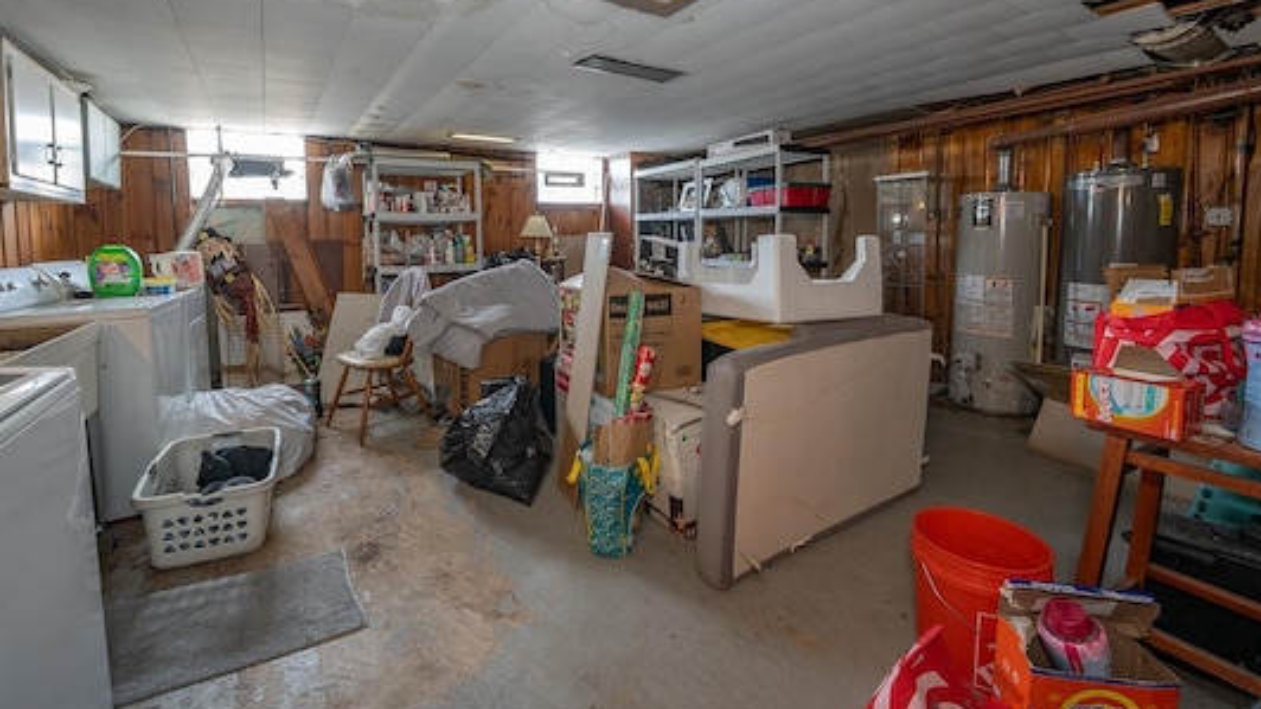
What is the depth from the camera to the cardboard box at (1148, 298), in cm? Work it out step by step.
Edge pixels: (1111, 303), (1178, 303)
Real size across the line of sight ≈ 18.6 cm
Size in pixels = 1178 − 1111 = 67 px
Focal length ≈ 540 px
Distance from the camera = focal length × real size / size in pixels = 540 × 18.6 / 67 = 149.9 cm
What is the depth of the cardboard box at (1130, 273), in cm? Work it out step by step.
Edge pixels: (1106, 289), (1170, 267)
Real size across the line of sight ≈ 27.0 cm
Size in pixels = √((1170 − 1106)² + (289 − 267)²) = 68 px
Distance from the camera = focal length × real size / size in pixels = 540 × 27.0 / 68 = 214.4 cm
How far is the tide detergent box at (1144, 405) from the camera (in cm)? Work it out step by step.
Edge pixels: (1069, 398), (1201, 413)
Real size across the line of sight ≈ 33.3 cm
Size in pixels = √((1201 − 1069)² + (413 − 398)²) = 133 px
Distance from the camera = focal length × real size / size in pixels = 540 × 33.3 / 133 = 135.2 cm
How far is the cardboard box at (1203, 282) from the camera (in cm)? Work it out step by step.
Edge pixels: (1174, 286), (1234, 280)
Real size across the line of sight ≈ 17.1 cm
Size in pixels = √((1234 − 1174)² + (286 − 280)²) = 60 px
Distance from the camera = focal length × real size / size in pixels = 540 × 17.1 / 60 = 153.9 cm
